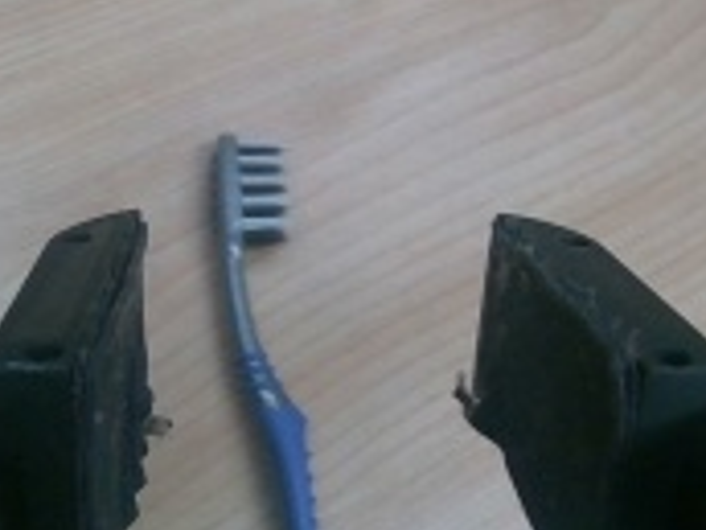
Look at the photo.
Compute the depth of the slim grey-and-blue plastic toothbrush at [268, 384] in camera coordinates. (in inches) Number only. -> 7.9
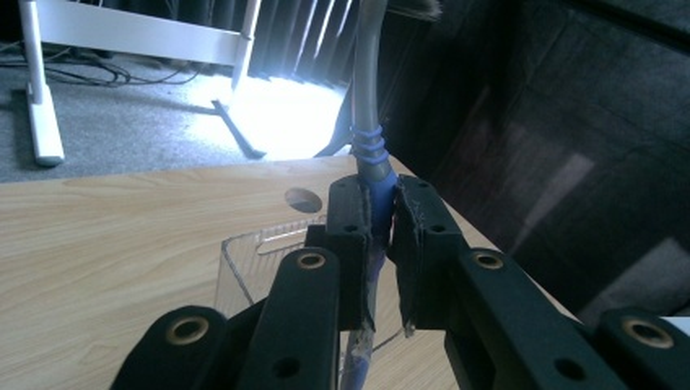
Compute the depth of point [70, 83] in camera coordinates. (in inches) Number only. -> 57.8
